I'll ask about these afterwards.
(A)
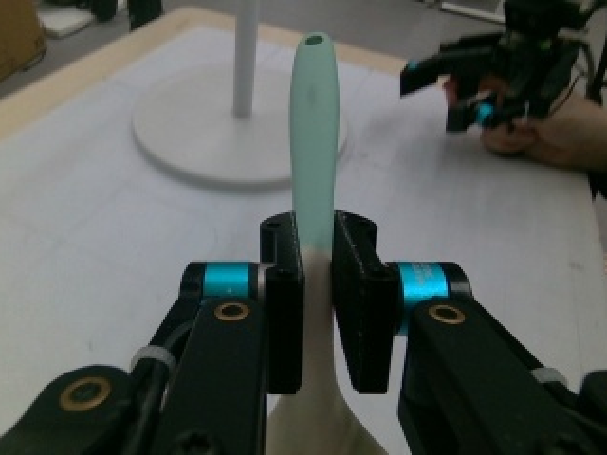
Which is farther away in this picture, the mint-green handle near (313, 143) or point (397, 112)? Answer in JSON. {"result": "point (397, 112)"}
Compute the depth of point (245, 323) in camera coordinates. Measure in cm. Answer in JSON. {"result_cm": 6.8}
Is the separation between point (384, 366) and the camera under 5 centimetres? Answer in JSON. {"result": false}
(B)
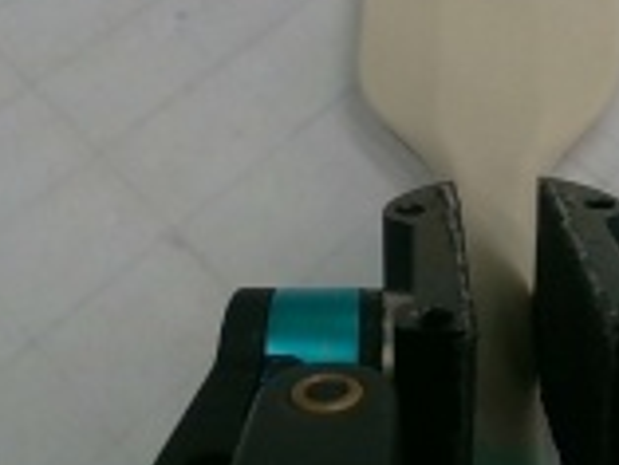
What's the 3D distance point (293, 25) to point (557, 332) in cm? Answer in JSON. {"result_cm": 7.8}
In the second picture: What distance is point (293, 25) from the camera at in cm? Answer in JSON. {"result_cm": 14.2}
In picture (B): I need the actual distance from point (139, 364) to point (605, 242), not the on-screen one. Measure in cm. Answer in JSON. {"result_cm": 6.4}
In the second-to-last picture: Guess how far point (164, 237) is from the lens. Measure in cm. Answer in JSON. {"result_cm": 29.5}
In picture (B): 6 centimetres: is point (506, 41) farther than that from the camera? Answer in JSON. {"result": true}
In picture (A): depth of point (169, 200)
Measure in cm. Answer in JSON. {"result_cm": 32.3}
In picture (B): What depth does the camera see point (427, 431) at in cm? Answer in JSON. {"result_cm": 7.2}
